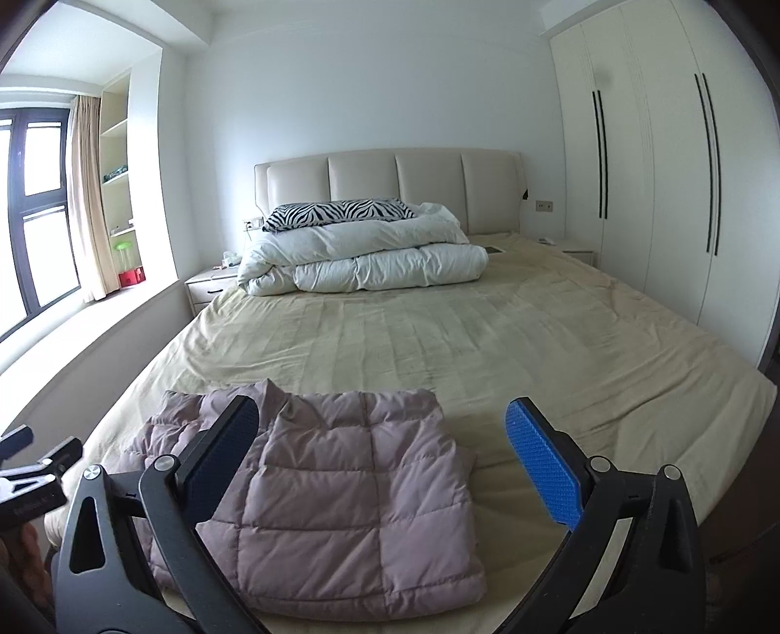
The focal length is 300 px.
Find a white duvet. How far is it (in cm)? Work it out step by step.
Location: (426, 249)
Edges: (357, 222), (364, 289)
Apparent size = √((364 − 357)² + (289 − 222)²) = 67 px
Actual size ≈ 21.1 cm
Distance = focal length × actual size ÷ apparent size = 300 × 21.1 ÷ 67 = 94.5 cm
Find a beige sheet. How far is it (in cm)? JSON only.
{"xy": [602, 386], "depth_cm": 46.6}
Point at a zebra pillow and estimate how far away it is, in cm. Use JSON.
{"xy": [296, 214], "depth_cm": 93.8}
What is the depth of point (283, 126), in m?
1.536
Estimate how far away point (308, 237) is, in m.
0.924
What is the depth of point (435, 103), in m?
1.501
